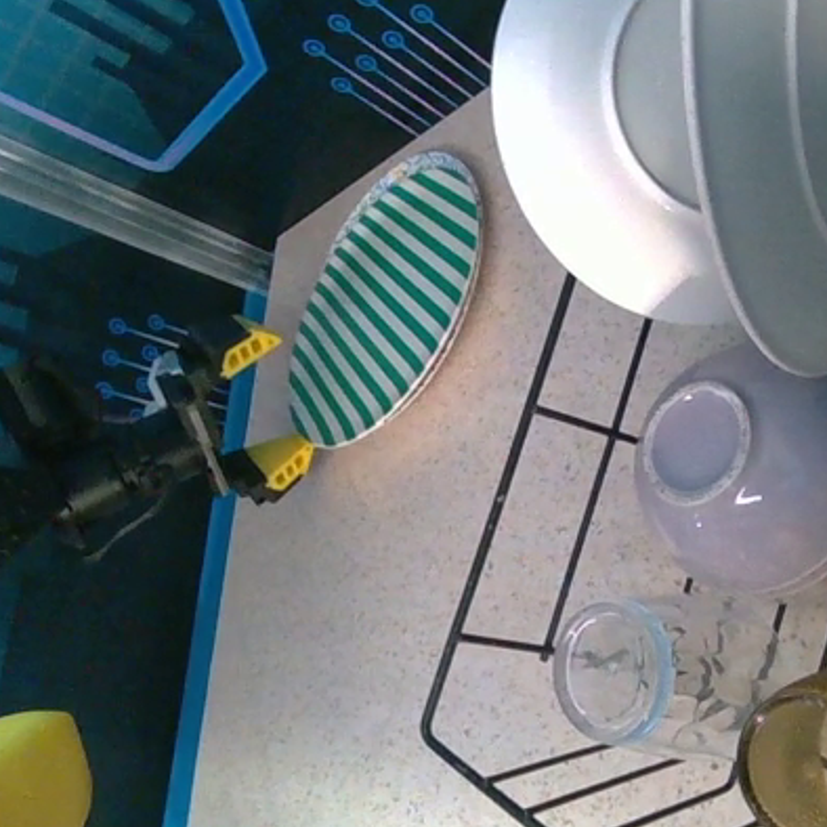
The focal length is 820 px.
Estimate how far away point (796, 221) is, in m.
0.250
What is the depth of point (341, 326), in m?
0.748
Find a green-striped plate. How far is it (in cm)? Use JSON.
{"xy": [385, 307], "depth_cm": 70.2}
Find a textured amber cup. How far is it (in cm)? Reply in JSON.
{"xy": [823, 744], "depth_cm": 27.3}
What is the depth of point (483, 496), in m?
0.560
